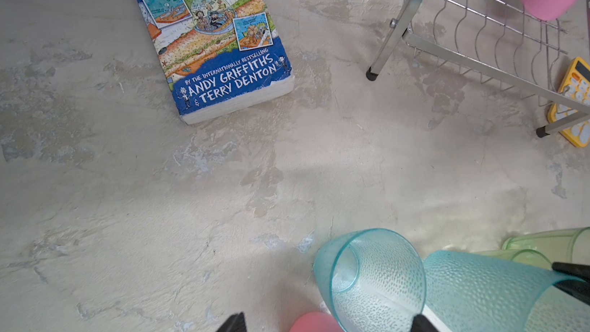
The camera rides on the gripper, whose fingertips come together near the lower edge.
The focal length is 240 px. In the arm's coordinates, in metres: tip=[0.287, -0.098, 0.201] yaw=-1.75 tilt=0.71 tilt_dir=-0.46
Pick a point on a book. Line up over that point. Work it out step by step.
Book: pixel (209, 22)
Where the gripper would land: (285, 275)
Error right in the picture ≈ -0.093 m
Error up in the picture ≈ 0.257 m
Picture right, in the arm's axes = (cos(yaw), sin(yaw)) = (cos(-1.75), sin(-1.75)) = (-0.178, -0.984)
Picture up, in the arm's axes = (-sin(yaw), cos(yaw)) = (0.984, -0.178)
Move = error right * picture right + error up * picture up = -0.093 * (-0.178, -0.984) + 0.257 * (0.984, -0.178) = (0.269, 0.046) m
Goal = tip + move = (0.287, -0.098) + (0.269, 0.046) = (0.556, -0.052) m
Length of the move = sqrt(0.269^2 + 0.046^2) = 0.273 m
Lined up before the move (within 0.02 m)? 0.273 >= 0.02, so no
